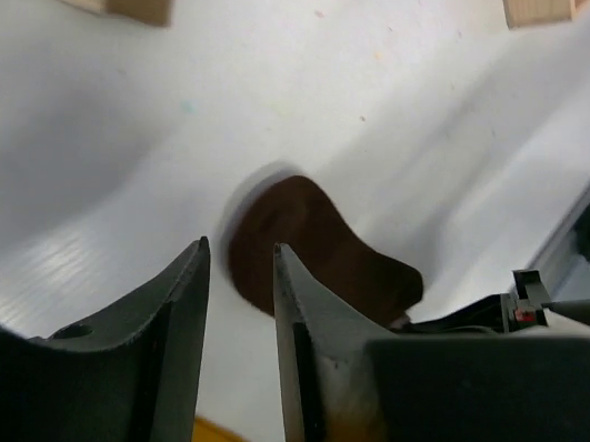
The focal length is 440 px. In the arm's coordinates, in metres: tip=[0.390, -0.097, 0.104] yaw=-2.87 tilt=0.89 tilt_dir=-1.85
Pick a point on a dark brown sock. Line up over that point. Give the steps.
Dark brown sock: at (293, 213)
Where the gripper would land: (153, 210)
Gap right in the image: about 0.090 m
Gap up in the image: about -0.009 m
Image right, in the arm's axes = (cos(yaw), sin(yaw)) = (cos(-2.87), sin(-2.87)) = (-0.963, -0.268)
Image up, in the arm's axes = (-sin(yaw), cos(yaw)) = (0.268, -0.963)
Move = gap right * image right + gap up * image up = 0.090 * (-0.963, -0.268) + (-0.009) * (0.268, -0.963) = (-0.089, -0.015) m
Goal = tip + move = (0.390, -0.097) + (-0.089, -0.015) = (0.301, -0.112) m
Length of the move = sqrt((-0.089)^2 + (-0.015)^2) = 0.090 m
Lined up before moving (within 0.02 m)? 0.090 >= 0.02, so no
